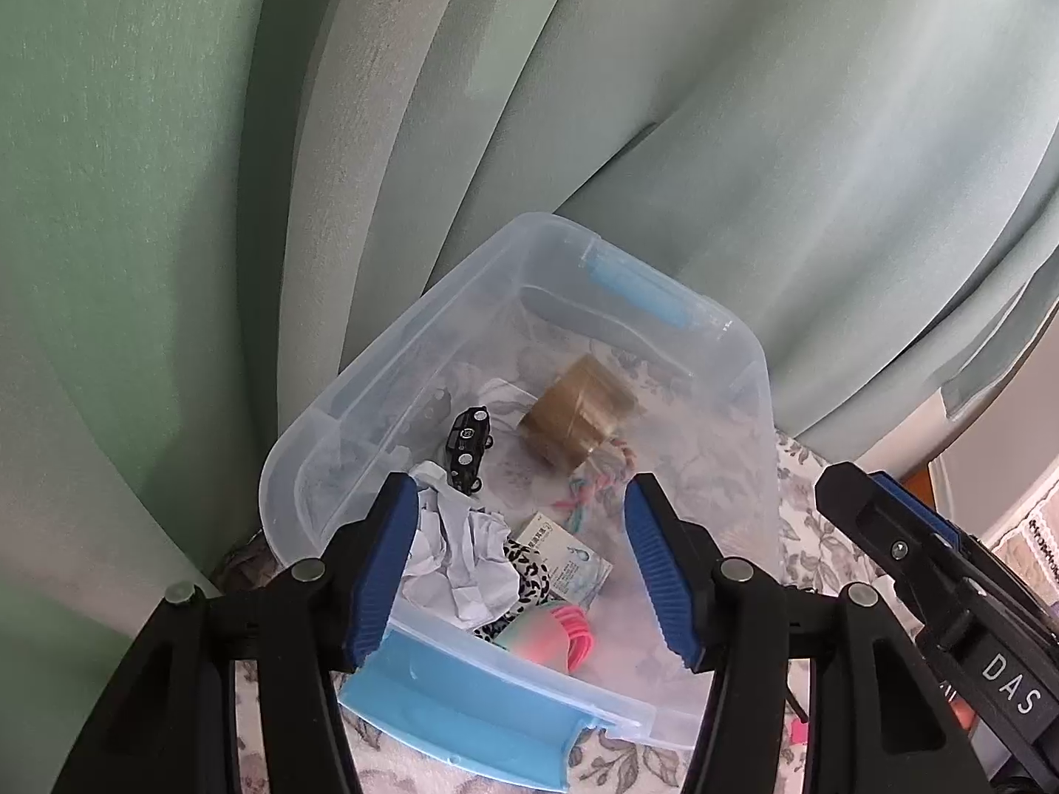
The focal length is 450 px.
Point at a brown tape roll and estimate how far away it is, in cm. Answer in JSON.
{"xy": [584, 406], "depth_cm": 32.2}
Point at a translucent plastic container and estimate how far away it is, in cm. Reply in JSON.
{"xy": [542, 296], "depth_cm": 36.6}
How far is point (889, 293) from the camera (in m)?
0.33
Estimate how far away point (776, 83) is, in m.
0.24
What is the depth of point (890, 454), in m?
0.48
